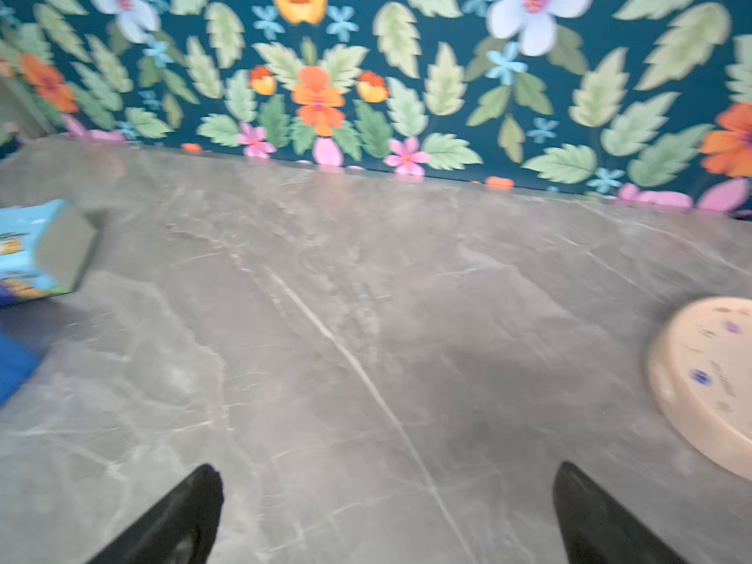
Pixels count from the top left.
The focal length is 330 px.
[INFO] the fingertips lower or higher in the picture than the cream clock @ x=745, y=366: lower
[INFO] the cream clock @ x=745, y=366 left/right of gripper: right
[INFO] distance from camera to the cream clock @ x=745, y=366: 9.5 inches
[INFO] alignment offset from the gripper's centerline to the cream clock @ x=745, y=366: right: 10.5 inches and down: 2.7 inches
